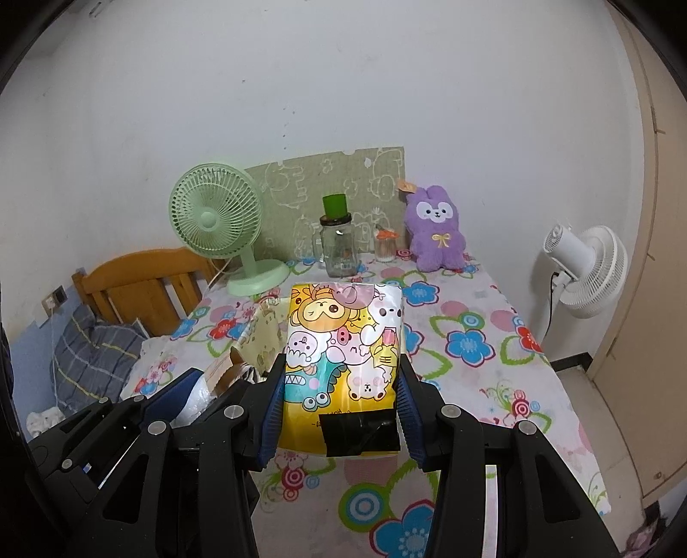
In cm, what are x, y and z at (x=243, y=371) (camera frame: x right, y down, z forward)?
(-5.5, 4.4, 13.6)

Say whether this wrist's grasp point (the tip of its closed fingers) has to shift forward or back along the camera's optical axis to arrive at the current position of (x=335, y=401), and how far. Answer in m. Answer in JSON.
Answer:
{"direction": "back", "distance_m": 0.034}

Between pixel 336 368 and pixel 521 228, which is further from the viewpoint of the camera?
pixel 521 228

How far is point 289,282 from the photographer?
0.636 m

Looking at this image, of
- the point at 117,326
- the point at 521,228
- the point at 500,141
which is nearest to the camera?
the point at 500,141

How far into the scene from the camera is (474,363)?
338 millimetres

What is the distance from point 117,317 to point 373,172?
122.9cm

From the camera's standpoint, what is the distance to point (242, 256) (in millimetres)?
622

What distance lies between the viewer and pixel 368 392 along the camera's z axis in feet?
0.313

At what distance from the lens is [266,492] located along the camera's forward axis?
0.220 m

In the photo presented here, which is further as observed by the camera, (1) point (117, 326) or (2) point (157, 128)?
(1) point (117, 326)

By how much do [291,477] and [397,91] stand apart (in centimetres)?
77.6

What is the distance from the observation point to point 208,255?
54.1cm

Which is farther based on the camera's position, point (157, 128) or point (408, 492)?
point (157, 128)

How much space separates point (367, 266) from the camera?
0.647m

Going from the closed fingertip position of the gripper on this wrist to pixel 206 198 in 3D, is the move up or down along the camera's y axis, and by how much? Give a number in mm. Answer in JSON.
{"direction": "up", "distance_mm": 224}

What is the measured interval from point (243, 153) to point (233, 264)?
336 mm

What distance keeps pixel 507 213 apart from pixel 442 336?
1.648 ft

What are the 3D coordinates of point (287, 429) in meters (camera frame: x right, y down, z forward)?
(-0.021, 0.053, 0.093)

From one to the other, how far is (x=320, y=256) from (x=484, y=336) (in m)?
0.493

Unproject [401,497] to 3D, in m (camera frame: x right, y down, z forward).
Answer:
(0.060, 0.204, 0.203)

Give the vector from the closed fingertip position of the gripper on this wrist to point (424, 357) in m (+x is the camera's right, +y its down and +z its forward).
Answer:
(0.121, 0.057, 0.239)

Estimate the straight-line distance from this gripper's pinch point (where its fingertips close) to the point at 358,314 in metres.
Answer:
0.035

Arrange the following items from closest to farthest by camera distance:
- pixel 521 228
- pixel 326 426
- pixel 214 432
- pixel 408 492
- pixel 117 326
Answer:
1. pixel 214 432
2. pixel 326 426
3. pixel 408 492
4. pixel 521 228
5. pixel 117 326

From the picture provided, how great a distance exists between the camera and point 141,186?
63.3 centimetres

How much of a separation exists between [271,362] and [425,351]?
0.227 m

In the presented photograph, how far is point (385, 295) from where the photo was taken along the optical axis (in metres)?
0.112
